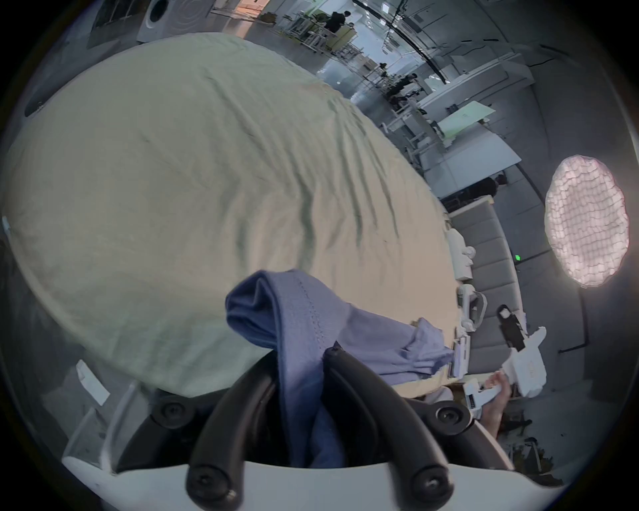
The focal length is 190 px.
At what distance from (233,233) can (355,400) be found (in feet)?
0.778

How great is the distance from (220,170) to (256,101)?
0.264 metres

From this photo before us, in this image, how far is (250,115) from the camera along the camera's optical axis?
1.033ft

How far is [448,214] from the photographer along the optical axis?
1.220m

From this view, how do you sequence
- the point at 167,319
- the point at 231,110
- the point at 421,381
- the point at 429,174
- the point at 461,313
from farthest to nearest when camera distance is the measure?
the point at 429,174 → the point at 461,313 → the point at 421,381 → the point at 231,110 → the point at 167,319

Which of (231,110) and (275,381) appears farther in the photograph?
(231,110)

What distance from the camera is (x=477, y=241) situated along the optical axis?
960mm

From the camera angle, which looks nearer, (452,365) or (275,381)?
(275,381)

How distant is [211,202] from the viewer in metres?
0.225

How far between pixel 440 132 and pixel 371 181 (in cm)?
362.2

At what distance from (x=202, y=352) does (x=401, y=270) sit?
48.0cm

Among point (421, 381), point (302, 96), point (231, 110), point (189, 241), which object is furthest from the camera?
point (302, 96)

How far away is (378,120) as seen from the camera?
2.813m

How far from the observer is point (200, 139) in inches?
9.19

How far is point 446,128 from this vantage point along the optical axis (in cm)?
276.7

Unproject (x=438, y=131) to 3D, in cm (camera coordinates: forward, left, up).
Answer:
(256.4, -221.2, 234.1)

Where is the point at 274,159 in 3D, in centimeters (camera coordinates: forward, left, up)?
(31.7, 8.5, 18.0)

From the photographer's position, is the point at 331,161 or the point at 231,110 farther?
the point at 331,161

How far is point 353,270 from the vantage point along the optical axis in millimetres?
359

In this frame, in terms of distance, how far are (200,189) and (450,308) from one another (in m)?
0.943

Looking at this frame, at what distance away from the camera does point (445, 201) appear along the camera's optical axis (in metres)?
2.564

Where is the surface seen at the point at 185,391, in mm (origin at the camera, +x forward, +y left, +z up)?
(136, 146, -147)

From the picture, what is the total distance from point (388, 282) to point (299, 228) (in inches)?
10.12
